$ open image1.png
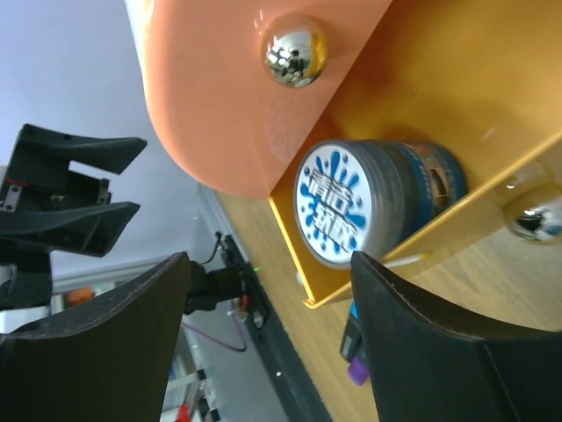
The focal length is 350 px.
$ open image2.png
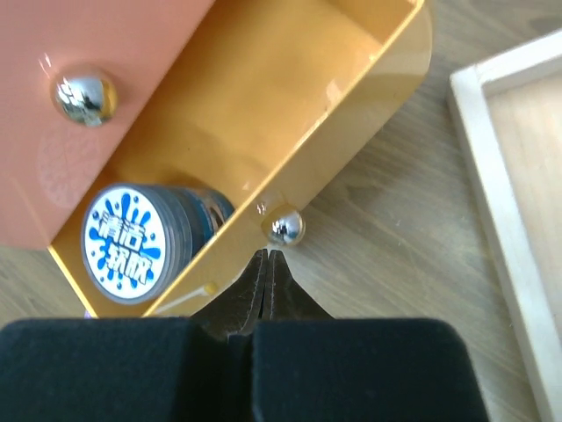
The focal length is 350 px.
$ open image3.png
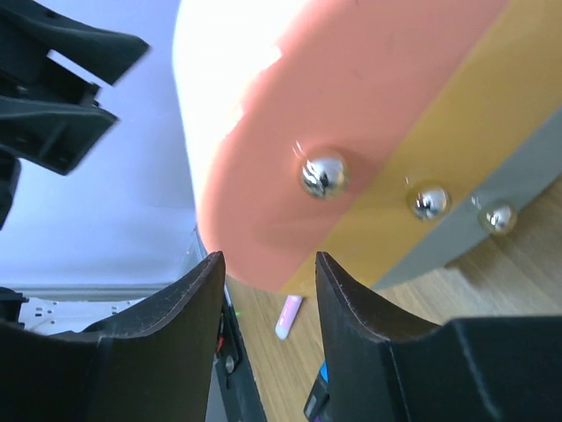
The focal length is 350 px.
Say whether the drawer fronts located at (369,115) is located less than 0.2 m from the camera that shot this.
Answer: Yes
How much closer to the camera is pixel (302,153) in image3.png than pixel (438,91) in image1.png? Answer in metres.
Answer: 0.036 m
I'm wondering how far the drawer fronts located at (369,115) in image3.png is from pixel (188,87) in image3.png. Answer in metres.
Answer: 0.122 m
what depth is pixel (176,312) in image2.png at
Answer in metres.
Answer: 0.187 m
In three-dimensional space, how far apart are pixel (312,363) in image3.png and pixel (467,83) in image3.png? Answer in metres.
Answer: 0.406 m
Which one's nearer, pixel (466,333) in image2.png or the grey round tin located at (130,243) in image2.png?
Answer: The grey round tin located at (130,243) in image2.png
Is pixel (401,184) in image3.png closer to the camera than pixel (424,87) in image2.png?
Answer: Yes
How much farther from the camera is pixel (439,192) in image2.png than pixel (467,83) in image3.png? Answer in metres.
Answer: 0.123 m
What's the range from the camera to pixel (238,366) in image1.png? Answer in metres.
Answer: 0.769 m
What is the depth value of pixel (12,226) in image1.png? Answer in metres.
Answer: 0.302 m
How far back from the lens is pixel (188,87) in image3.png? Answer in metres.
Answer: 0.217 m
